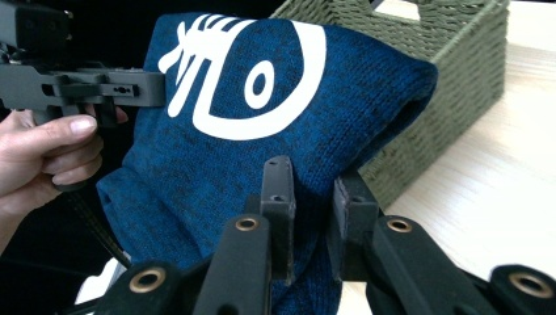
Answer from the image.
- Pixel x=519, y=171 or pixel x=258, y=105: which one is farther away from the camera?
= pixel x=519, y=171
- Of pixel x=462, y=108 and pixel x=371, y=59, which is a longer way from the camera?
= pixel x=462, y=108
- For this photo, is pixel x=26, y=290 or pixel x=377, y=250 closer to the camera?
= pixel x=377, y=250
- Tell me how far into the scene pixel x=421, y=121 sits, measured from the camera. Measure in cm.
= 25.1
